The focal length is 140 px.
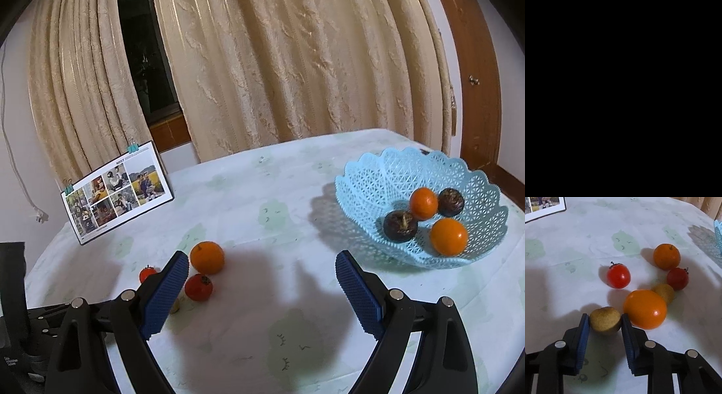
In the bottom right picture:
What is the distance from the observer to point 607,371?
110mm

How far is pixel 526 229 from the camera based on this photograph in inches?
8.06

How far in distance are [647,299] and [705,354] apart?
0.100m

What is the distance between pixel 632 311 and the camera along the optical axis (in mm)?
126

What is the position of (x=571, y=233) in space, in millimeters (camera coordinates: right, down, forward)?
(-87, -105, 212)

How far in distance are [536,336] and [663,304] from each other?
12.3 cm

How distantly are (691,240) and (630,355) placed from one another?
295 millimetres

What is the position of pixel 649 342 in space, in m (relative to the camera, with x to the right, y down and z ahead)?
(0.016, 0.029, 0.082)

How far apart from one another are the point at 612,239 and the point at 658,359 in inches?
7.85

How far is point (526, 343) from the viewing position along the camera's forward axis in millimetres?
105

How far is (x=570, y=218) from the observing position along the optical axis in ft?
0.800

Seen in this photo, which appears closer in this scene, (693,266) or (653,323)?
(653,323)

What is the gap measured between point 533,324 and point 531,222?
0.235m

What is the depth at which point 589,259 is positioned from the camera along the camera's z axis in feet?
0.598

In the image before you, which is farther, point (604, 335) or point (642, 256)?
point (642, 256)

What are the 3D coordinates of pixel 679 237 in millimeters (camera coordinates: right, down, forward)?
(125, -119, 271)

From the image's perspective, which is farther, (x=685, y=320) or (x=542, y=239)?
(x=542, y=239)

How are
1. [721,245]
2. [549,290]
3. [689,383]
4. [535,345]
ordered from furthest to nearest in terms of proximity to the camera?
[721,245], [549,290], [535,345], [689,383]

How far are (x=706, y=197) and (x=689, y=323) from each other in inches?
41.33

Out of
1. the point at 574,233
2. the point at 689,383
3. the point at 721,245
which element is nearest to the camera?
the point at 689,383

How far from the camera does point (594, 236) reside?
0.710 feet

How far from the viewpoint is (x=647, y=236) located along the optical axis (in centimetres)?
24.5

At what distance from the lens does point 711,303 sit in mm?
178
